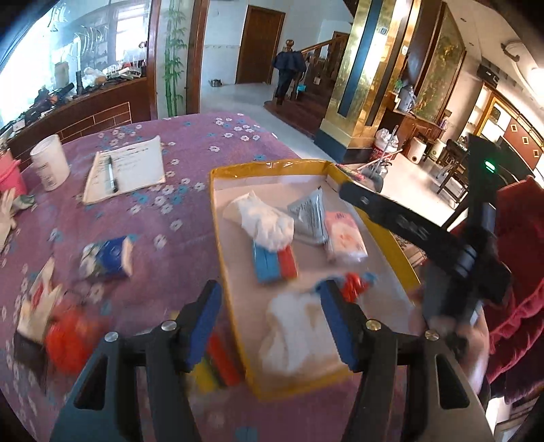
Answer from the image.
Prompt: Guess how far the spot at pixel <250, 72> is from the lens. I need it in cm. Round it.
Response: It's 370 cm away.

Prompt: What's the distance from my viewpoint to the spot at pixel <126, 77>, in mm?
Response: About 635 mm from the camera.

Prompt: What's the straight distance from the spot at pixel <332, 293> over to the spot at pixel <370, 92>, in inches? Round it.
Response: I get 81 in.

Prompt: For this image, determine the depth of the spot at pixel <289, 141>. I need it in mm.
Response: About 2154 mm.

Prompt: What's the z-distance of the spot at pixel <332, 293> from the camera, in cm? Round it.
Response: Estimated at 10 cm.

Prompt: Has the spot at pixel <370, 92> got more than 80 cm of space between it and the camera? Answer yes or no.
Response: Yes

